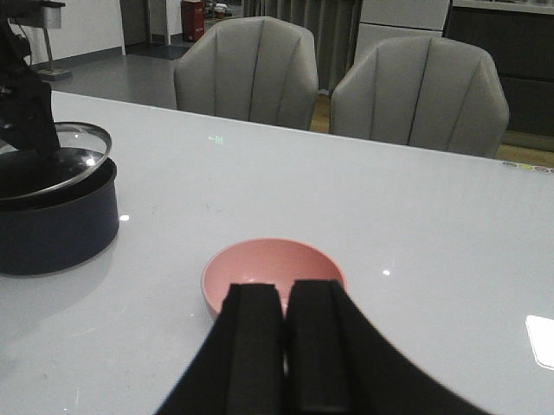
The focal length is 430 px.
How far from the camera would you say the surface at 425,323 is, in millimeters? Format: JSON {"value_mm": 443}
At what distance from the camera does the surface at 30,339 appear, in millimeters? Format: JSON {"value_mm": 395}
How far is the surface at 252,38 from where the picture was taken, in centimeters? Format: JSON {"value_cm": 140.3}
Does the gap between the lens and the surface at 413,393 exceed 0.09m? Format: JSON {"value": false}
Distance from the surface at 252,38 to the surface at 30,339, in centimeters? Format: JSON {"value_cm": 121.0}
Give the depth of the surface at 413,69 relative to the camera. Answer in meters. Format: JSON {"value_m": 1.261}
